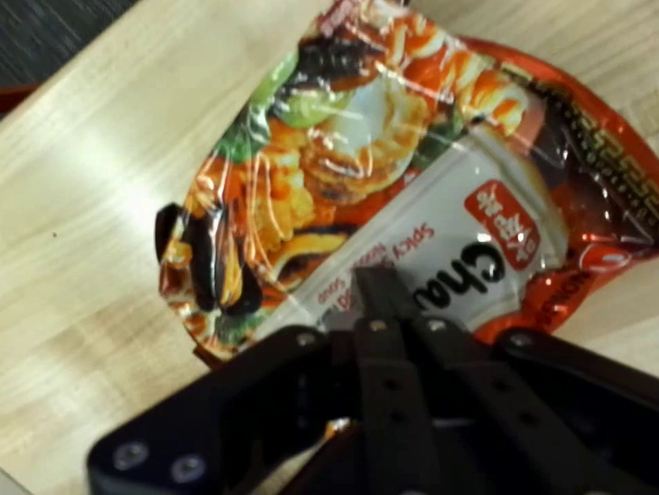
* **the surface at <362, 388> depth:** 95 mm
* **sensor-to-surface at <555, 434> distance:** 85 mm
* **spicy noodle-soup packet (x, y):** <390, 178>
